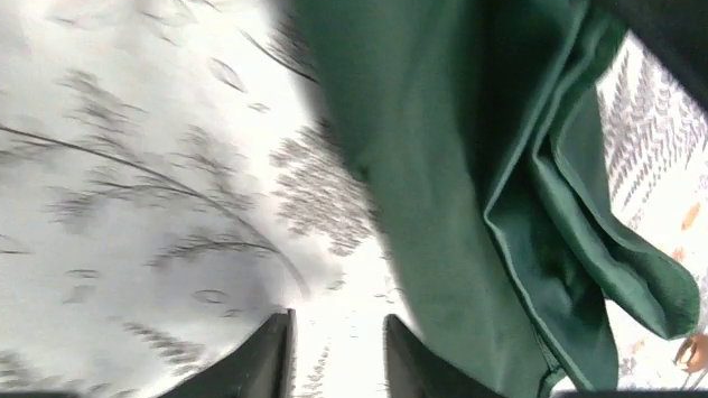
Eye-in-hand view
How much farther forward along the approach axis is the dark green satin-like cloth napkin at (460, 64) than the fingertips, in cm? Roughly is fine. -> The dark green satin-like cloth napkin at (460, 64) is 7 cm ahead.
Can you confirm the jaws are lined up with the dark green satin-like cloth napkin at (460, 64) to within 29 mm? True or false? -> false
